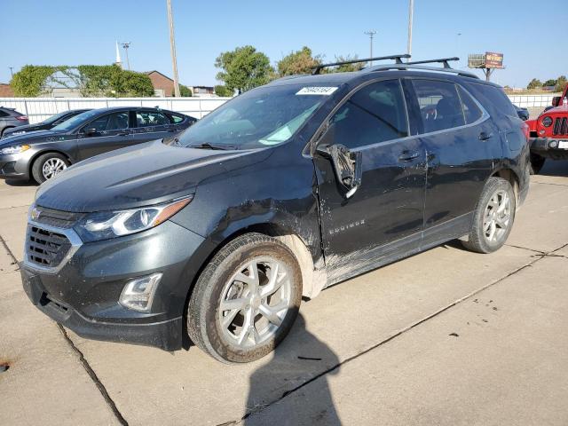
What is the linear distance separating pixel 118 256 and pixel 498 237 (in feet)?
12.4

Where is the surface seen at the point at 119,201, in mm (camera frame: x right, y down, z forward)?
(-870, -59, 2389)

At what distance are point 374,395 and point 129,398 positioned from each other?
4.44 feet

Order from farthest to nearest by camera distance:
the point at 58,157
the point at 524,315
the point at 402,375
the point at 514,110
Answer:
the point at 58,157, the point at 514,110, the point at 524,315, the point at 402,375

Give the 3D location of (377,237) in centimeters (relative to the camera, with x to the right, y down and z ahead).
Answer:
(69, 18, 335)

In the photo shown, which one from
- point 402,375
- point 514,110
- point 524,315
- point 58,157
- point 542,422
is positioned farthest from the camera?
point 58,157

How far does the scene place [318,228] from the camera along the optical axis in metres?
2.96

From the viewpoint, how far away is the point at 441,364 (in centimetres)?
274

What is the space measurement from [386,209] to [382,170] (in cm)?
29

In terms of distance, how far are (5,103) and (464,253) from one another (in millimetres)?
22554

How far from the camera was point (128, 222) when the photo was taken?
7.72 feet

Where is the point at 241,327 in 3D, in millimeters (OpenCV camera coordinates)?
(-260, 710, 2793)

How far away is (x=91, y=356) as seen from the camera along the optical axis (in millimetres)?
2922

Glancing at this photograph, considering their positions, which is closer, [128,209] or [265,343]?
[128,209]

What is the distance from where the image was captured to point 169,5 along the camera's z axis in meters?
22.0

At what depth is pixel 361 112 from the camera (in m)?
3.31

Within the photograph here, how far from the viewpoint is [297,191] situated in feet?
9.30

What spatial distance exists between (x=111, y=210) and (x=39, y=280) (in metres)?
0.64

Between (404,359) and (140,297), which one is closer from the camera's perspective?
(140,297)

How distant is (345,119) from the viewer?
3215 mm

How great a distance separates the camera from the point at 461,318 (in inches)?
129

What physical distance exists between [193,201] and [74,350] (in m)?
1.43

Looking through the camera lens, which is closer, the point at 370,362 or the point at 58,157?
the point at 370,362
